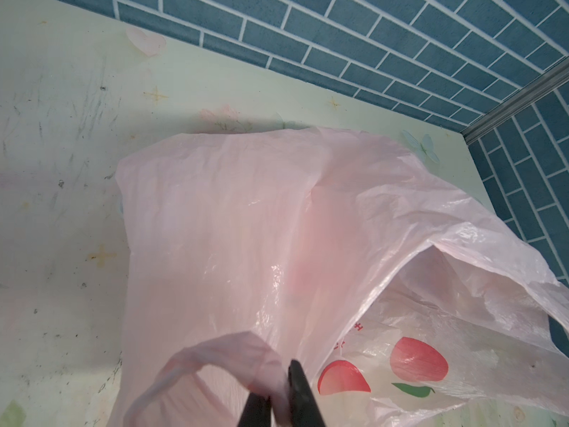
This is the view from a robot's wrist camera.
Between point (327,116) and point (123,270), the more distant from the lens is point (327,116).
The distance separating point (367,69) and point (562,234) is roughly 58.1 centimeters.
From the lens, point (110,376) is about 20.4 centimeters away.
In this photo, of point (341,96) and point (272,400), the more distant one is point (341,96).
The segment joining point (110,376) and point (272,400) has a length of 22.2 centimeters.
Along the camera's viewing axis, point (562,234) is 57.8 centimeters out.
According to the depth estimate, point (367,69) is 53.8 centimeters from the camera.
